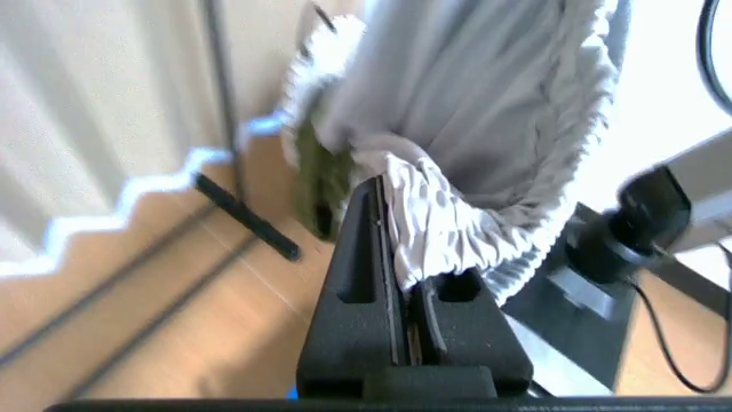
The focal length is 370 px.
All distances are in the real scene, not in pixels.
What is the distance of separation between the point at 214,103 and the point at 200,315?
56.0 centimetres

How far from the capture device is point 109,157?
901 millimetres

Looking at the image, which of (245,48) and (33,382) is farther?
(245,48)

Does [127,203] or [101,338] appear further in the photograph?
[127,203]

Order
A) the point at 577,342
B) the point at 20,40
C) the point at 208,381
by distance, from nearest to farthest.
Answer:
the point at 577,342
the point at 20,40
the point at 208,381

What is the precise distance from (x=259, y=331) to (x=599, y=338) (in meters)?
0.69

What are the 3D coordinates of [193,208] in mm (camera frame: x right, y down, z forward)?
(-474, 12, 1042)

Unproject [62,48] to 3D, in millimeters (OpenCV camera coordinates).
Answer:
(-564, -291, 697)

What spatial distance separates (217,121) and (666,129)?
1.22m

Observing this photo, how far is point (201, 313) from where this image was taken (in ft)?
2.88

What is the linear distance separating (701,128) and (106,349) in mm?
1487

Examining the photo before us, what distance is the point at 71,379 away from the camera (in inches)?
29.69

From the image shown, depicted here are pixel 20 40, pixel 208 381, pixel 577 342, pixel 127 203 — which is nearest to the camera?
pixel 577 342

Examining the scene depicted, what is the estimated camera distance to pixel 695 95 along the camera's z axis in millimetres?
901

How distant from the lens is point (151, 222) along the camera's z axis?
100.1cm

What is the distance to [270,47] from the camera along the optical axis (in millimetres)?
1083

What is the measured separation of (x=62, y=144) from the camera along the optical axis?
2.500ft

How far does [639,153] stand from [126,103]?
1.33 meters

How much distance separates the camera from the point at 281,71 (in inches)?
46.60

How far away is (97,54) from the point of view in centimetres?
74.0

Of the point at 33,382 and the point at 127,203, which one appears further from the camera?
the point at 127,203

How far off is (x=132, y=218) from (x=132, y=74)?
1.277 ft

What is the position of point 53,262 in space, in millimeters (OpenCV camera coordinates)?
(-746, 141, 892)
